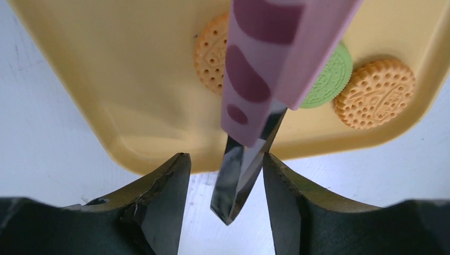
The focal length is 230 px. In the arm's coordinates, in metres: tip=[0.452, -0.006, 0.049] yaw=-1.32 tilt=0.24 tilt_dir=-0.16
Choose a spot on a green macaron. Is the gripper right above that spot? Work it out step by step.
Green macaron: pixel (333, 79)
Going straight down, the gripper lands at: (226, 157)
Offset right in the picture ≈ 0.067 m
Offset up in the picture ≈ 0.045 m
Picture right, in the arm's axes = (cos(yaw), sin(yaw)) = (cos(-1.32), sin(-1.32)) = (0.248, -0.969)
Picture up, in the arm's axes = (-sin(yaw), cos(yaw)) = (0.969, 0.248)
Move = offset right · picture right + offset up · picture up = 0.067 · (0.248, -0.969) + 0.045 · (0.969, 0.248) = (0.060, -0.054) m
New position = tip + move = (0.452, -0.006) + (0.060, -0.054) = (0.512, -0.060) m
Distance to move = √(0.060² + (-0.054)²) = 0.081 m
Lined up (within 0.02 m)? 0.081 ≥ 0.02, so no
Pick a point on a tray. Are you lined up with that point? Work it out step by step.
Tray: pixel (116, 44)
Going straight down, the gripper lands at: (226, 157)
Offset right in the picture ≈ -0.058 m
Offset up in the picture ≈ 0.065 m
Picture right, in the arm's axes = (cos(yaw), sin(yaw)) = (cos(-1.32), sin(-1.32)) = (0.248, -0.969)
Picture up, in the arm's axes = (-sin(yaw), cos(yaw)) = (0.969, 0.248)
Move = offset right · picture right + offset up · picture up = -0.058 · (0.248, -0.969) + 0.065 · (0.969, 0.248) = (0.049, 0.072) m
New position = tip + move = (0.452, -0.006) + (0.049, 0.072) = (0.501, 0.066) m
Distance to move = √(0.049² + 0.072²) = 0.087 m
Lined up (within 0.02 m)? 0.087 ≥ 0.02, so no
